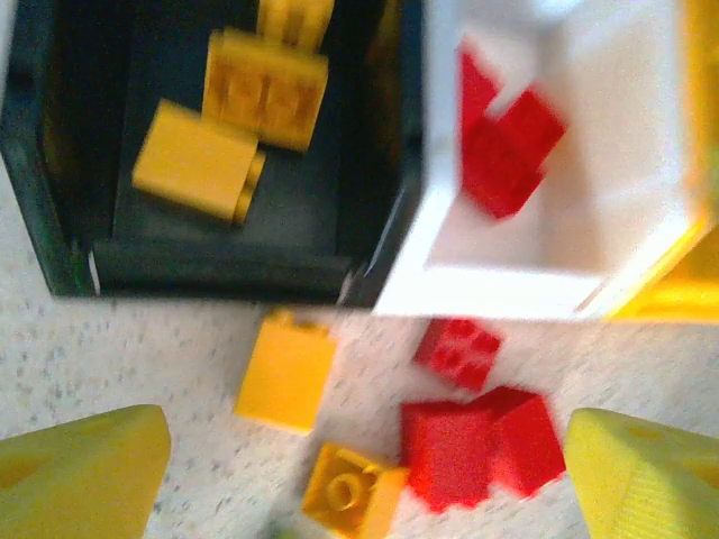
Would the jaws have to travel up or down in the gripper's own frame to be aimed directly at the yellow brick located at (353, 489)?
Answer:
down
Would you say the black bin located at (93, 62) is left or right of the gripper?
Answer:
left
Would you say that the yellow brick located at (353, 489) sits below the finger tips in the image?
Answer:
yes
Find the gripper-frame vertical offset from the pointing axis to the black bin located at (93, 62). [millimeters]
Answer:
up 69
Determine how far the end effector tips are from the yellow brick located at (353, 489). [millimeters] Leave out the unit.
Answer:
109
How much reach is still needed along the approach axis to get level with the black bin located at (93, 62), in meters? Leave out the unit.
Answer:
0.095
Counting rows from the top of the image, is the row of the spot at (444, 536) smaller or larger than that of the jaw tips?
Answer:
larger
